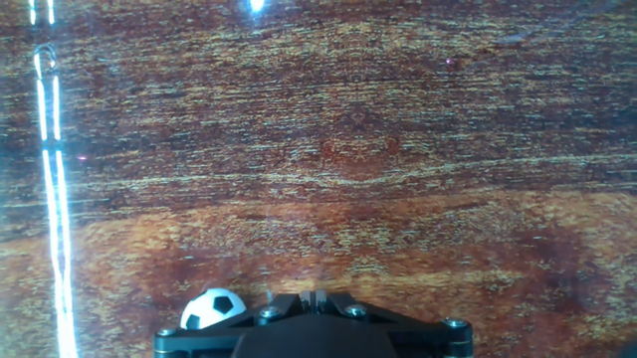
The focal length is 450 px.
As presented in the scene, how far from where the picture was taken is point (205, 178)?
10.46 inches

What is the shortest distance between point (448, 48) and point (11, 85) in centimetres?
25.5

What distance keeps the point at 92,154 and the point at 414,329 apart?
0.725 ft

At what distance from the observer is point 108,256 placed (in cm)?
26.5

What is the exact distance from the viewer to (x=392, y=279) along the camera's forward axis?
271 mm

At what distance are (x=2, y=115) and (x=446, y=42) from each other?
0.262 m

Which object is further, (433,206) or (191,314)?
(433,206)

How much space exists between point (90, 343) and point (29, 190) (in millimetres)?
97

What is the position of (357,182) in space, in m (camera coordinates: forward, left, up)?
(0.268, -0.022, -0.005)

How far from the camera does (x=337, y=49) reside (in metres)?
0.265

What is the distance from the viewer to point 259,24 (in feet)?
0.862

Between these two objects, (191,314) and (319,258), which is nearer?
(191,314)

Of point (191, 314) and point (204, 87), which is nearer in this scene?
point (191, 314)

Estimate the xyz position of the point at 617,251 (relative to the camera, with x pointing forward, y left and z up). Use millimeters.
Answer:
(276, -181, -47)

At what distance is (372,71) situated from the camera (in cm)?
26.6

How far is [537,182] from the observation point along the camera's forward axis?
27.2cm

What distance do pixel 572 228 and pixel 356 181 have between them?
135mm

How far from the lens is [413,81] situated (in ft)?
0.876

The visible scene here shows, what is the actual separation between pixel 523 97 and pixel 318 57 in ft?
0.410

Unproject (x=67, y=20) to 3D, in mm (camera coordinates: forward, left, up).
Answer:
(259, 146, 89)

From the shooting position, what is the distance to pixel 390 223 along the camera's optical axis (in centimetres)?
27.0
